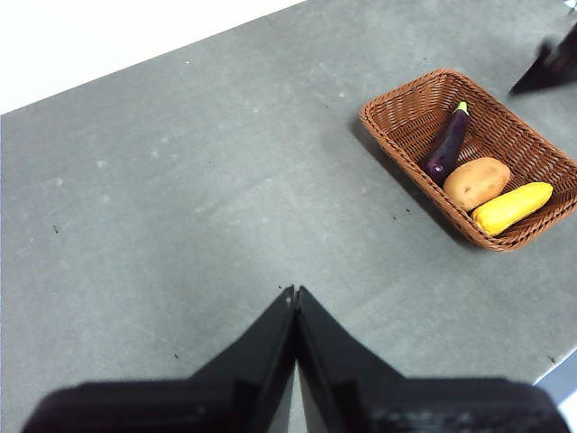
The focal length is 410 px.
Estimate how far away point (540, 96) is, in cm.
72.0
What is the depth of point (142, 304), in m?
0.519
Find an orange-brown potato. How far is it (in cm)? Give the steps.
Pixel: (475, 183)
Edges: (449, 197), (505, 165)
Size in pixels = √((505 − 449)² + (197 − 165)²) = 64 px
Physical size ≈ 9.3 cm
Depth = focal length × physical size / size in pixels = 410 × 9.3 / 64 = 59.6 cm
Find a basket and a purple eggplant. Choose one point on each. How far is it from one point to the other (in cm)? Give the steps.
Basket: at (401, 112), depth ≈ 66.0 cm
Purple eggplant: at (446, 145), depth ≈ 59.9 cm
Difference across the image ≈ 8.1 cm
Depth difference = 66.0 − 59.9 = 6.1 cm
Straight-line distance = √(difference across the image² + depth difference²) = √(8.1² + 6.1²) = 10.1 cm
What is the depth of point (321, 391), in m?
0.083
